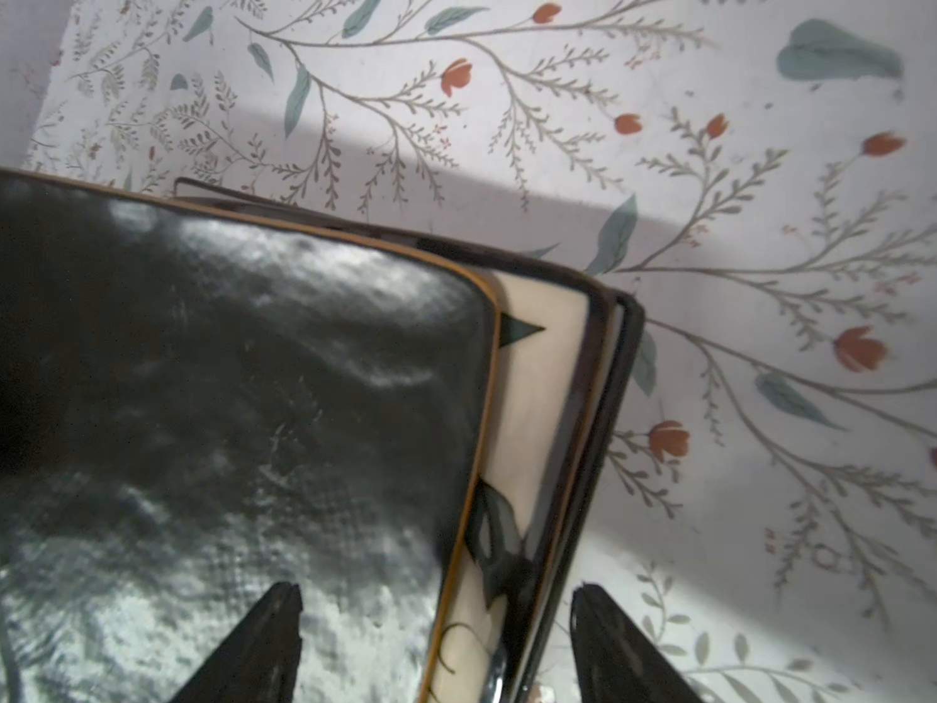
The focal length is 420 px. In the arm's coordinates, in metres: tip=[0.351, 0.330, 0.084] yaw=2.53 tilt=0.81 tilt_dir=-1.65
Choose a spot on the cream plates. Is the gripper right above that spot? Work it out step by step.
Cream plates: pixel (540, 392)
Going straight down, the gripper lands at: (468, 585)
Gap right in the picture ≈ 0.022 m
Gap up in the picture ≈ 0.047 m
Picture right, in the arm's axes = (cos(yaw), sin(yaw)) = (cos(2.53), sin(2.53)) = (-0.819, 0.574)
Picture up, in the arm's axes = (-sin(yaw), cos(yaw)) = (-0.574, -0.819)
Move = gap right × picture right + gap up × picture up = 0.022 × (-0.819, 0.574) + 0.047 × (-0.574, -0.819) = (-0.045, -0.026) m
Target = tip + move = (0.351, 0.330) + (-0.045, -0.026) = (0.306, 0.304) m
Length of the move = √((-0.045)² + (-0.026)²) = 0.052 m
Lined up (within 0.02 m)? 0.052 ≥ 0.02, so no
